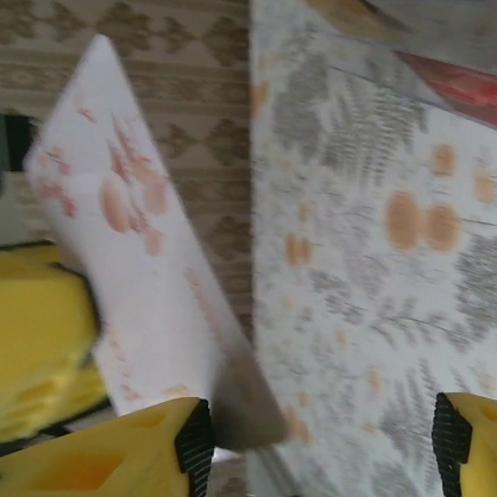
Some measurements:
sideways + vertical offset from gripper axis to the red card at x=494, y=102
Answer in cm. Right: 7.6 centimeters, up: 4.0 centimeters
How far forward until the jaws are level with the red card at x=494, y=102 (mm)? 135 millimeters
